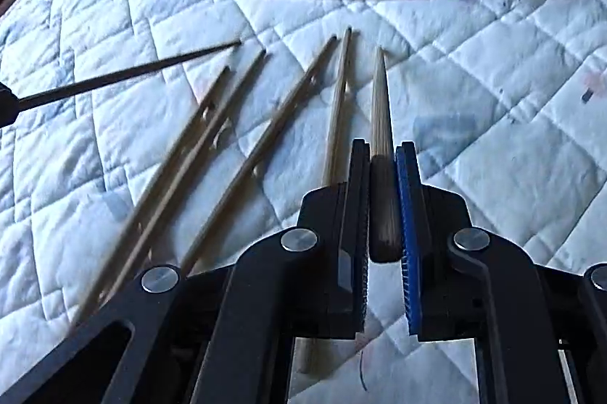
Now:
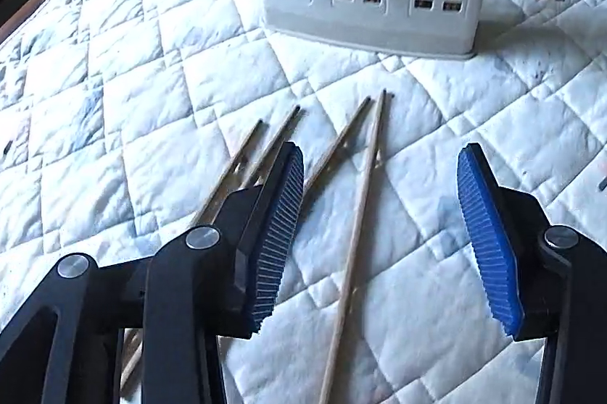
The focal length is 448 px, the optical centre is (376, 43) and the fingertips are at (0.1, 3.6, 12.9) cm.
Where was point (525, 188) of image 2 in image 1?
[503, 106]
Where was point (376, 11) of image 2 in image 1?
out of view
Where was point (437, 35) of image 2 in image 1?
out of view
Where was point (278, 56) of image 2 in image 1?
[243, 11]
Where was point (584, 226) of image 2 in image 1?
[572, 138]
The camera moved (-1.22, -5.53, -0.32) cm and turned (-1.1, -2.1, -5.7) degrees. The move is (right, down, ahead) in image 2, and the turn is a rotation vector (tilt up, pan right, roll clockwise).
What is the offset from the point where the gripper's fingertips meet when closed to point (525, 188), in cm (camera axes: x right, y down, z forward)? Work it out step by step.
In image 1: (503, 106)
Lens distortion: too large to triangulate
Estimated depth ~ 28.0 cm
Right of the camera ~ 10.1 cm
Down from the camera ~ 9.8 cm
Offset = (right, down, depth) - fingertips = (10.1, 9.8, 28.0) - (0.1, 3.6, 12.9) = (10.0, 6.2, 15.1) cm
Between the fingers? no
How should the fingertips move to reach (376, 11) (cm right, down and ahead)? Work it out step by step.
In image 1: out of view, so can't triangulate
Estimated depth ~ 35.5 cm
Right of the camera = (x - centre x) * depth / focal length = (376 - 376) * 35.5 / 448 = 0.0 cm
Down from the camera = (y - centre y) * depth / focal length = (11 - 43) * 35.5 / 448 = -2.5 cm
Offset = (right, down, depth) - fingertips = (0.0, -2.5, 35.5) - (0.1, 3.6, 12.9) = (-0.1, -6.1, 22.6) cm
Between the fingers? no
